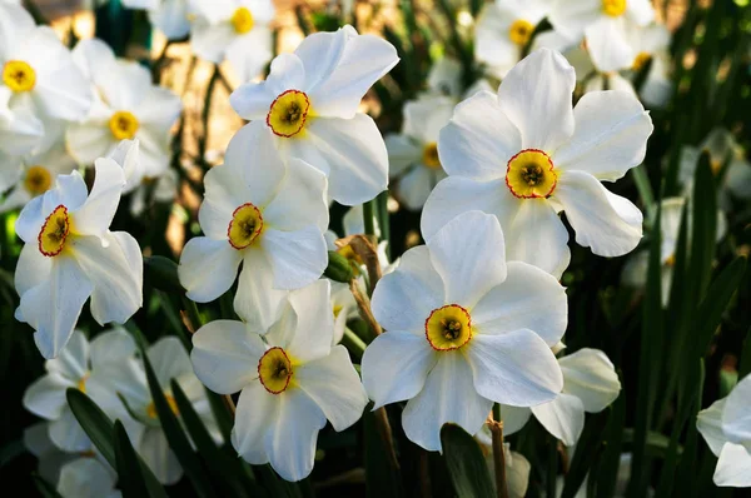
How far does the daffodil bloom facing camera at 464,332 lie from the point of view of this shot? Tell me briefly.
Roughly 0.403 m from the viewpoint.
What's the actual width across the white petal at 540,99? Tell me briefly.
About 0.022 m across.
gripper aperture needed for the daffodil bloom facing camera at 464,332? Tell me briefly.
Just about 0.064 m.
